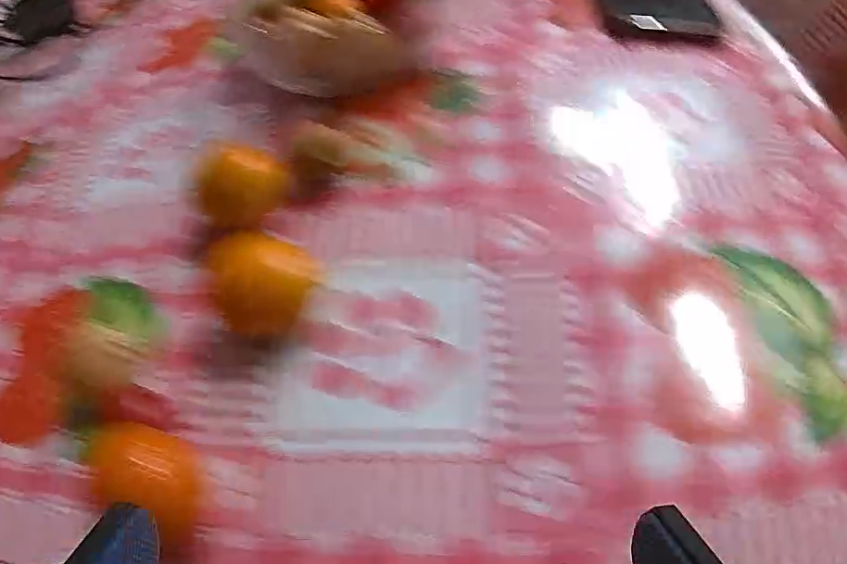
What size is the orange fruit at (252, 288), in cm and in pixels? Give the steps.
Actual size: about 3.3 cm
Edges: (231, 329), (279, 239)
Apparent size = sqrt((279 - 231)^2 + (329 - 239)^2) = 102 px
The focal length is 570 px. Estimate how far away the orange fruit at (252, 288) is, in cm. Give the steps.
Depth = focal length * actual size / apparent size = 570 * 3.3 / 102 = 18.4 cm
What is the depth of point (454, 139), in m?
0.236
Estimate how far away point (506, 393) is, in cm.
17.3
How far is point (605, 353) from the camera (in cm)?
17.5
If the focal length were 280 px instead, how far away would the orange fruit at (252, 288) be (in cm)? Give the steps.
Depth = focal length * actual size / apparent size = 280 * 3.3 / 102 = 9.1 cm
